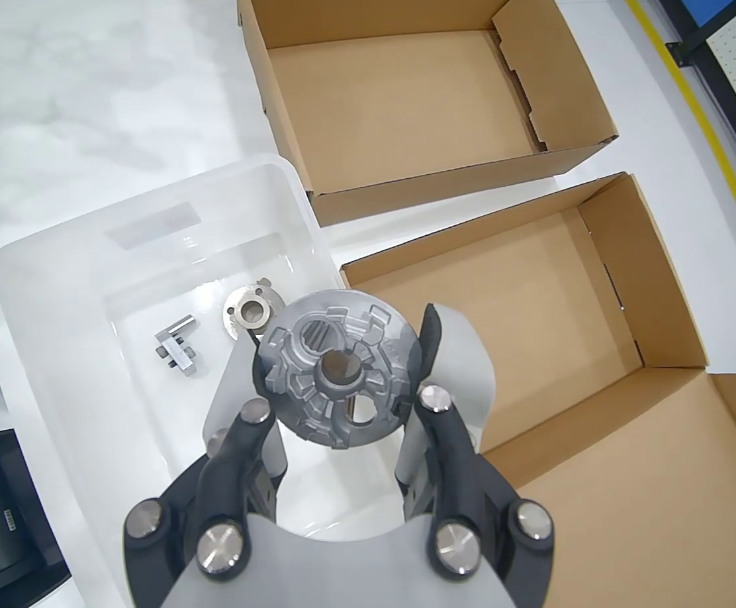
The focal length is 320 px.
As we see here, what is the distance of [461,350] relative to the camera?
98 millimetres

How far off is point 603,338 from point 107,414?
1.583 feet

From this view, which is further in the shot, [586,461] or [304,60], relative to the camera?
[304,60]

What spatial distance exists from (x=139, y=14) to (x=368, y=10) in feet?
0.819

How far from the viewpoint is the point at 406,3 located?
331 mm

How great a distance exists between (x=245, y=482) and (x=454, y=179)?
0.289 metres

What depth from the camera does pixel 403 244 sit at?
0.850ft

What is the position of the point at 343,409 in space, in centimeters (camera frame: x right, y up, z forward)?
(-0.8, -3.5, 10.3)

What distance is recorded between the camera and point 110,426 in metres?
0.246

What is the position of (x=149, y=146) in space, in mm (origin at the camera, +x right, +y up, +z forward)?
(-211, 150, 295)

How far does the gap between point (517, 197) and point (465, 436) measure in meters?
0.347

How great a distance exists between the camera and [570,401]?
32.3cm

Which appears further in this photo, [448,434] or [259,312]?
[259,312]

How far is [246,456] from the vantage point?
76 millimetres

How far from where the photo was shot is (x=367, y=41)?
353mm

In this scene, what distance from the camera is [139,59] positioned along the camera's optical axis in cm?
31.0

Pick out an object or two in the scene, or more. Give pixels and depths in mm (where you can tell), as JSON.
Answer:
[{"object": "small metal bracket", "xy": [177, 351], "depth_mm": 260}, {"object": "clear plastic bin", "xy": [26, 285]}, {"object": "grey toothed disc", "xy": [338, 377], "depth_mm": 103}]

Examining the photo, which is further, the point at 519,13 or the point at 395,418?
the point at 519,13
